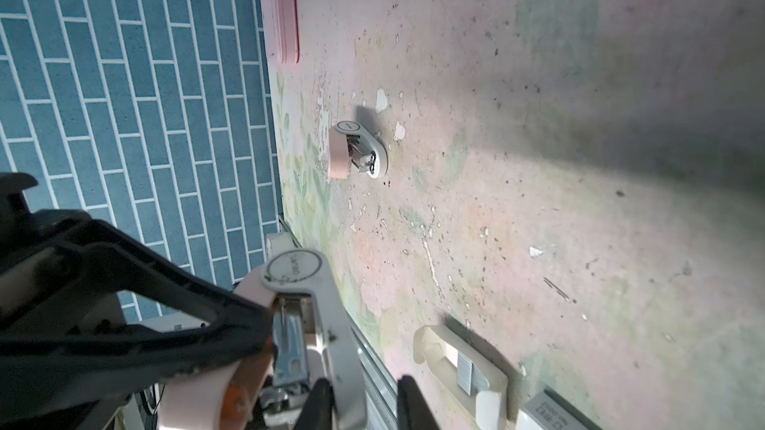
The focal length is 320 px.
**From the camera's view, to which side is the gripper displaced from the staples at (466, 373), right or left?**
Left

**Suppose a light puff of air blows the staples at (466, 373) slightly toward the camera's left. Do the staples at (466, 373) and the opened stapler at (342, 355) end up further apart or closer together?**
Closer together

